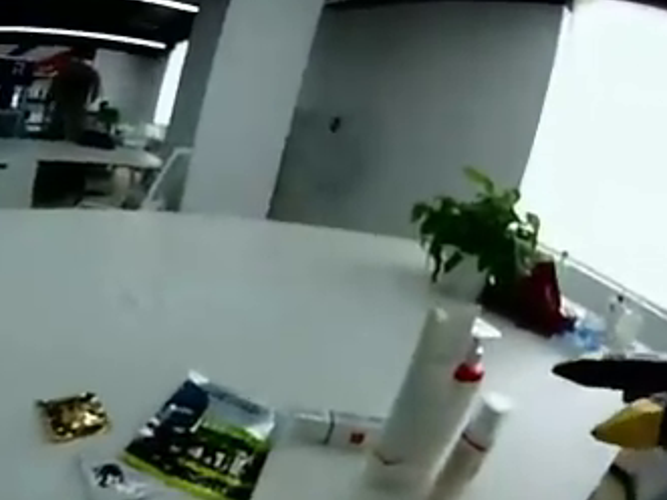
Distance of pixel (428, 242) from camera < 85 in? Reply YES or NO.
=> YES.
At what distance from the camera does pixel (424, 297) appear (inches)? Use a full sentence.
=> Pixel (424, 297) lies at roughly 40.8 in from the camera.
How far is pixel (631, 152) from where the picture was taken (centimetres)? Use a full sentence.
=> The estimated depth of pixel (631, 152) from the camera is 201.5 cm.
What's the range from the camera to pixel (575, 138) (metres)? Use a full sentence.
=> The estimated depth of pixel (575, 138) from the camera is 2.277 m.
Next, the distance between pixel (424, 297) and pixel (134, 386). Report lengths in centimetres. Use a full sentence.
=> The vector from pixel (424, 297) to pixel (134, 386) has a length of 77.5 cm.
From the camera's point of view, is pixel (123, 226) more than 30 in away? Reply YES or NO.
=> YES.
